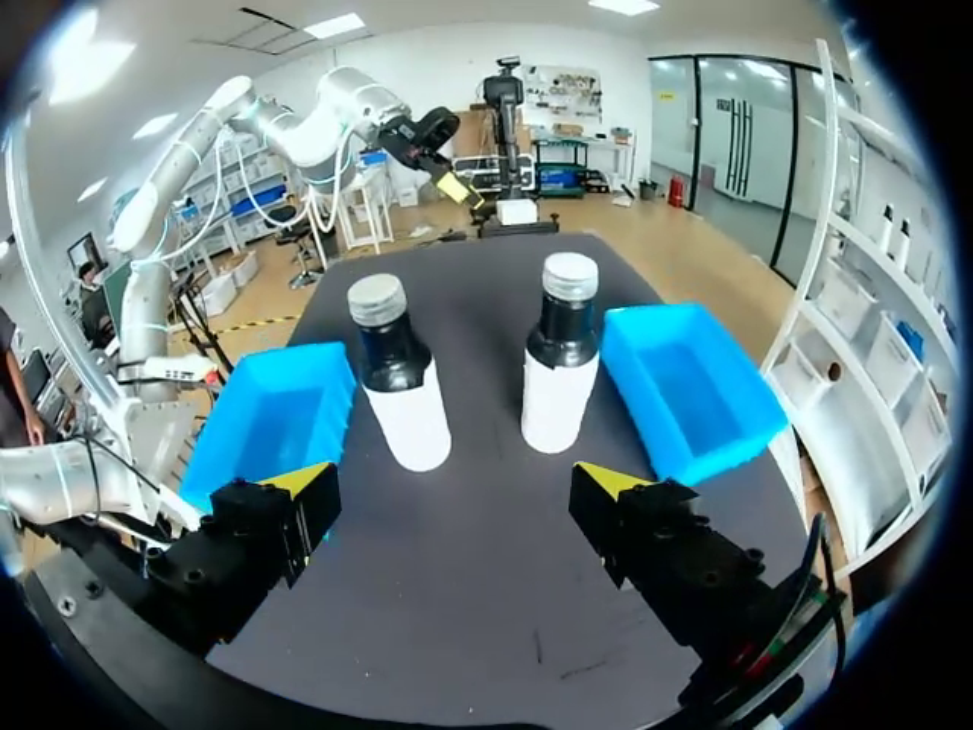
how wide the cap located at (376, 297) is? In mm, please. roughly 38 mm
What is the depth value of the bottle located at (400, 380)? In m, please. roughly 0.233 m
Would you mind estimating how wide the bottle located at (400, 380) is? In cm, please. roughly 5.9 cm
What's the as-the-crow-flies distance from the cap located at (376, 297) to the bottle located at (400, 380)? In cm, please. roughly 6.6 cm
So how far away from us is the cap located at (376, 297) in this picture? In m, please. roughly 0.200 m
